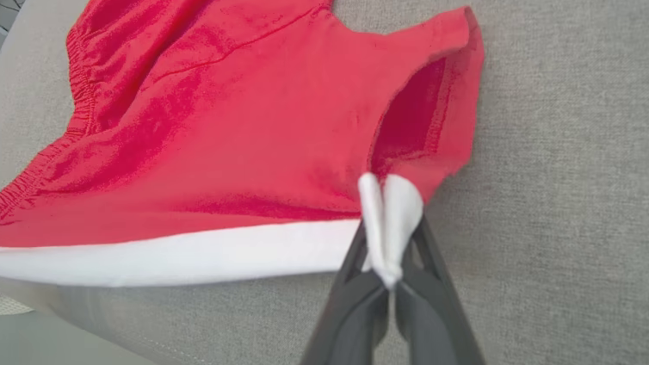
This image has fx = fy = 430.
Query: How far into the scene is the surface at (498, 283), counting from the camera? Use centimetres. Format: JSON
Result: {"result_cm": 16.8}
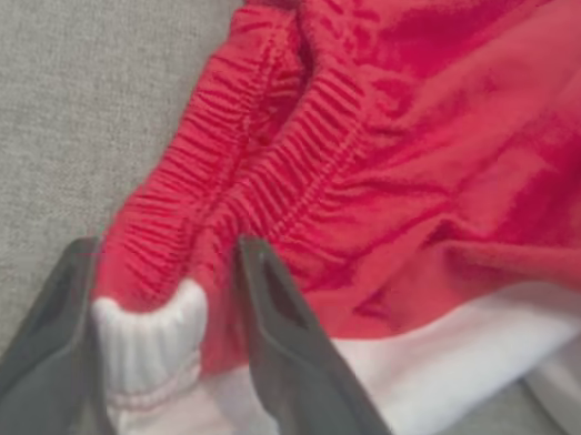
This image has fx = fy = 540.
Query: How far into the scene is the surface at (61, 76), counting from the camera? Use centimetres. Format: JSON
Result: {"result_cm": 13.3}
